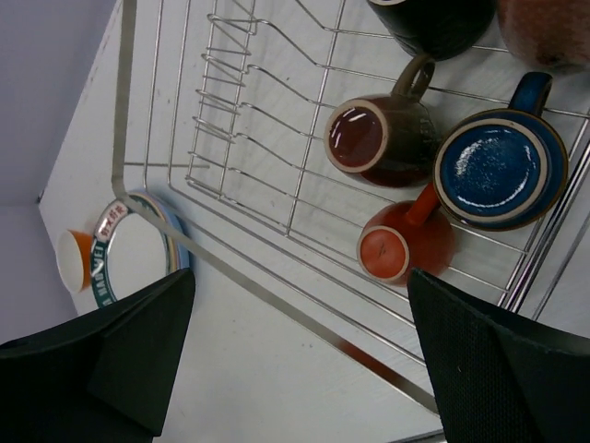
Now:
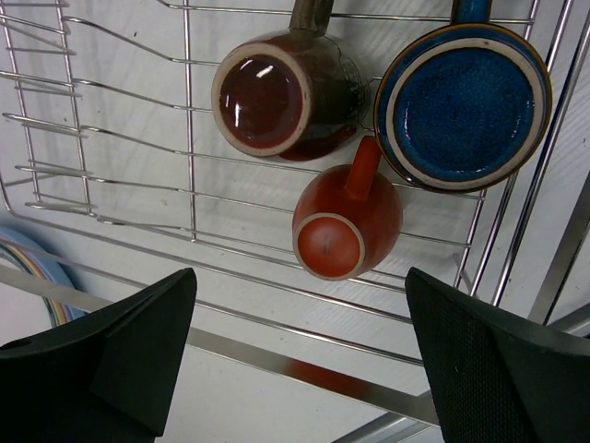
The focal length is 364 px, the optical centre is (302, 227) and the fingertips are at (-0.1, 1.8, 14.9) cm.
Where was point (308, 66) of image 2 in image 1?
[391, 120]
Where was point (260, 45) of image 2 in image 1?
[363, 101]
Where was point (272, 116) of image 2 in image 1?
[359, 146]
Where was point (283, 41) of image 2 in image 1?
[380, 101]
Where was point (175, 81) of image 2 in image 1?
[305, 115]
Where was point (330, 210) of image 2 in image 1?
[389, 225]
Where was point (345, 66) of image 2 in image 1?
[422, 124]
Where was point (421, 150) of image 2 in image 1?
[456, 188]
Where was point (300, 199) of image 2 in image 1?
[372, 217]
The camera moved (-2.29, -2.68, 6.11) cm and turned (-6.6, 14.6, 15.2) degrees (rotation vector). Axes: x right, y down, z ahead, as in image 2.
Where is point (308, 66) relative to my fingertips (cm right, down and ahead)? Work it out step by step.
In image 1: (391, 120)
Lens distortion: small
Corrected for the turn = (391, 120) rotated by (6.6, -14.6, -15.2) degrees = (262, 67)
Disparity in x = 262 - 308 = -46 px
Pixels from centre = 262 - 302 = -40 px
Depth = (focal length * move right - pixels from centre * move ahead) / disparity = (364 * (-2.29) - (-40) * 6.11) / (-46) = (-833.56 - (-244.4)) / (-46) = -589.16 / (-46) = 12.8 cm
Right of the camera = (x - centre x) * depth / focal length = (308 - 302) * 12.8 / 364 = 0.2 cm
Down from the camera = (y - centre y) * depth / focal length = (66 - 227) * 12.8 / 364 = -5.7 cm
From the fingertips = (right, down, depth) - fingertips = (0.2, -5.7, 12.8) - (-0.1, 1.8, 14.9) = (0.3, -7.5, -2.1) cm
If I closed now, would that point be between the fingertips? no
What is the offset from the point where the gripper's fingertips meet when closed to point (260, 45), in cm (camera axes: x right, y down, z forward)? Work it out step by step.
In image 1: (363, 101)
Lens distortion: small
Corrected for the turn = (363, 101) rotated by (6.6, -14.6, -15.2) degrees = (229, 52)
Disparity in x = 229 - 260 = -31 px
Pixels from centre = 229 - 302 = -73 px
Depth = (focal length * move right - pixels from centre * move ahead) / disparity = (364 * (-2.29) - (-73) * 6.11) / (-31) = (-833.56 - (-446.03)) / (-31) = -387.53 / (-31) = 12.5 cm
Right of the camera = (x - centre x) * depth / focal length = (260 - 302) * 12.5 / 364 = -1.4 cm
Down from the camera = (y - centre y) * depth / focal length = (45 - 227) * 12.5 / 364 = -6.2 cm
From the fingertips = (right, down, depth) - fingertips = (-1.4, -6.2, 12.5) - (-0.1, 1.8, 14.9) = (-1.3, -8.0, -2.4) cm
If I closed now, would that point be between the fingertips? no
